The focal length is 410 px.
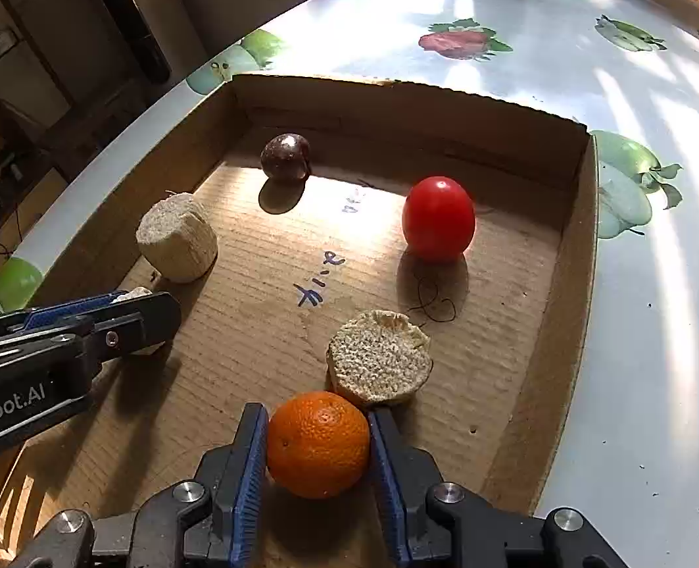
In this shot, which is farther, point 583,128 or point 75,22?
point 75,22

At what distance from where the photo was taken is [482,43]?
0.26m

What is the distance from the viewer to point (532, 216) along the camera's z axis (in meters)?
0.16

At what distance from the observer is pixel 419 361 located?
0.12 metres

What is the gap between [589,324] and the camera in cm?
13.6

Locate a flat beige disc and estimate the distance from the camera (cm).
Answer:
(379,357), 11.8 cm

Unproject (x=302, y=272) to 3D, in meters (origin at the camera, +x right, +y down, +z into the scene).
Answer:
(-0.019, -0.005, 0.166)

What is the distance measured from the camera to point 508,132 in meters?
0.16

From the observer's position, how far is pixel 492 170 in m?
0.18

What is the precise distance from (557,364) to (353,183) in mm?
124

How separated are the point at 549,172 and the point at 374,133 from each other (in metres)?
0.09

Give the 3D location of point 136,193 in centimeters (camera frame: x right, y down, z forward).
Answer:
(-11.0, -4.9, 18.6)

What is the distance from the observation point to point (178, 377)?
149mm

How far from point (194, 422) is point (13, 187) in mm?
1652

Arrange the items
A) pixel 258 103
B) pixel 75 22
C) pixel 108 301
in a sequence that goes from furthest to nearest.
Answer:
pixel 75 22 > pixel 258 103 > pixel 108 301

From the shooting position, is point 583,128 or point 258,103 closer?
point 583,128

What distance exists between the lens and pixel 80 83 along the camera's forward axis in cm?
132.5

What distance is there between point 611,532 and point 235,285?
17.6 centimetres
